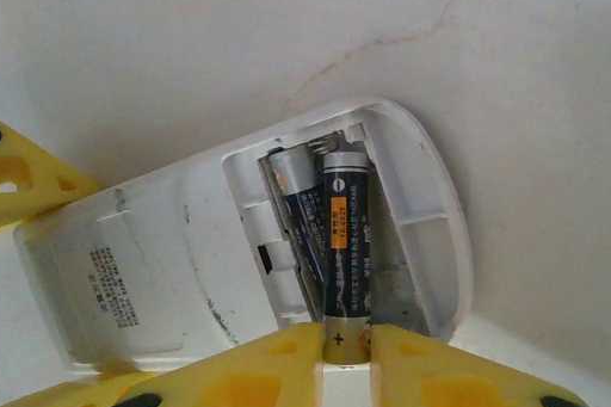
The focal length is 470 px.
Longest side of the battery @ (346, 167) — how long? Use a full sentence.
From one end to the other, the battery @ (346, 167) is roughly 4 cm.
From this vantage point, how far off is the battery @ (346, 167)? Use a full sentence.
From the lens, the battery @ (346, 167) is about 10 cm away.
